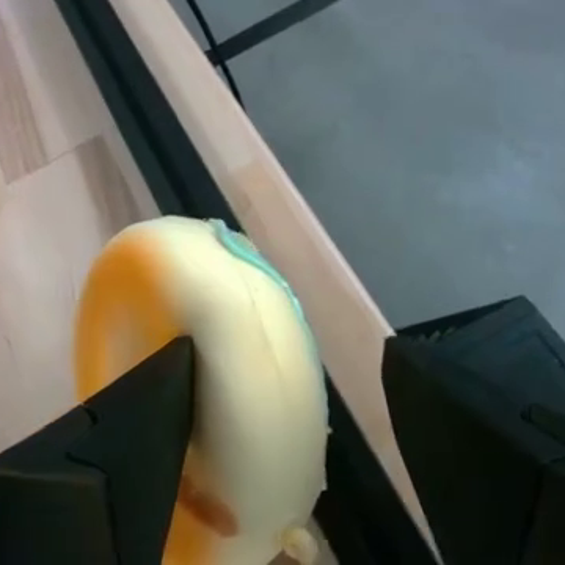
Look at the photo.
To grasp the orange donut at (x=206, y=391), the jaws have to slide left.
